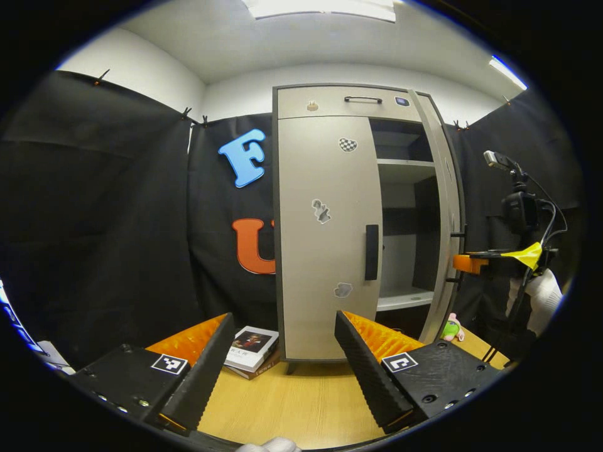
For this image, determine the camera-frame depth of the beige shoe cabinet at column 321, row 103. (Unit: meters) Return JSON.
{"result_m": 0.477}

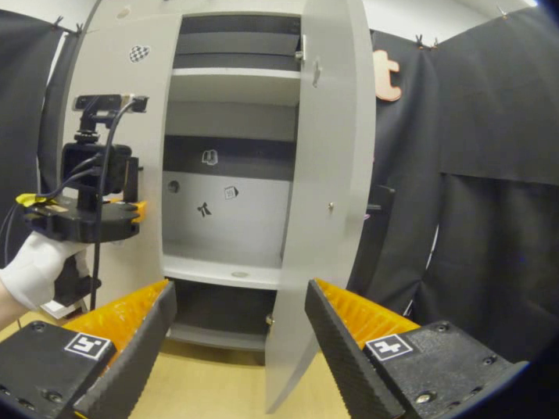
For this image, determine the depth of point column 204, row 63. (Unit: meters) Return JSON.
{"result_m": 0.608}

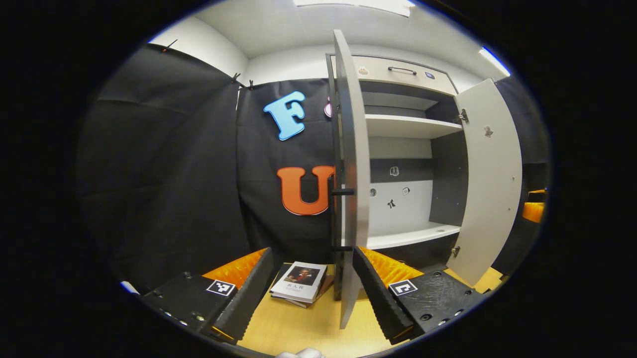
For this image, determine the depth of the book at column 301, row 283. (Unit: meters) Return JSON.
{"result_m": 0.539}

